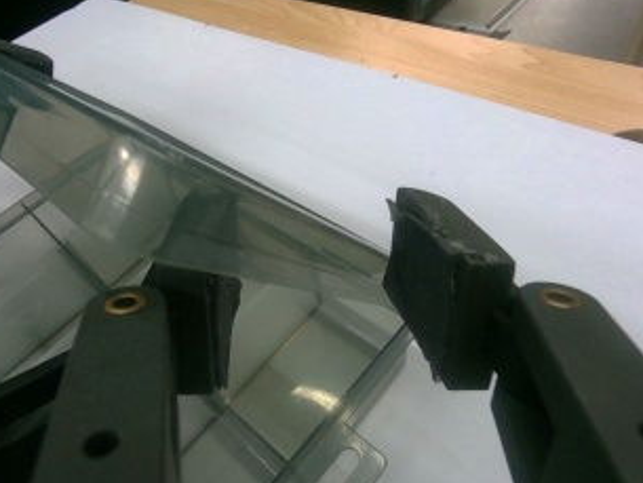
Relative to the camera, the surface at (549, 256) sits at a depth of 21.5 centimetres.
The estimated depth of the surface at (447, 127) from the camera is 27.9 centimetres.
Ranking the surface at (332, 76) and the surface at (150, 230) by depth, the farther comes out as the surface at (332, 76).
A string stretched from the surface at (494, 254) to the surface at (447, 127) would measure 21.7 centimetres.
